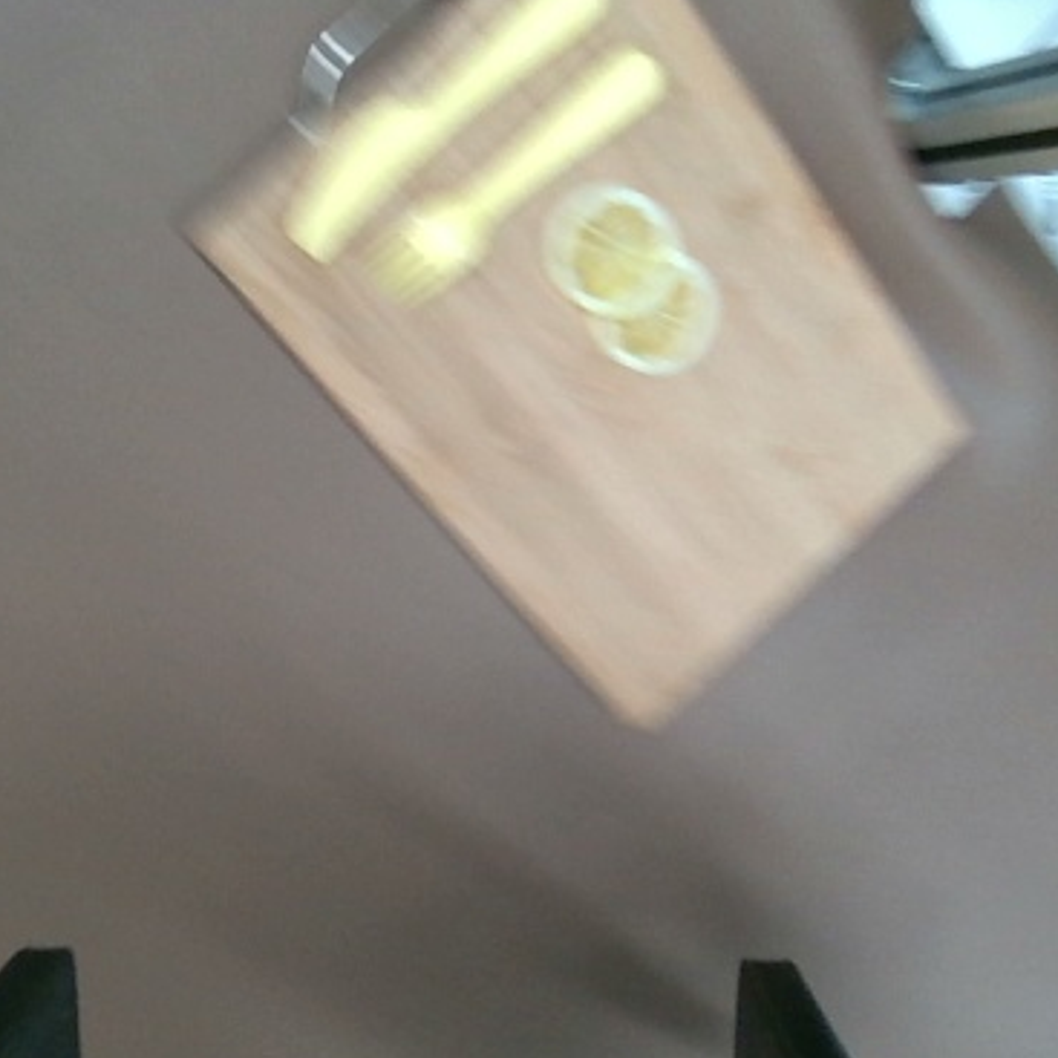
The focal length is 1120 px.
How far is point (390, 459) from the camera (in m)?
0.528
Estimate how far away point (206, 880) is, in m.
0.571
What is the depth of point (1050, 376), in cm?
61.5
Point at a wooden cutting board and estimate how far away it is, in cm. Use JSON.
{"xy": [647, 514], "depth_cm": 56.6}
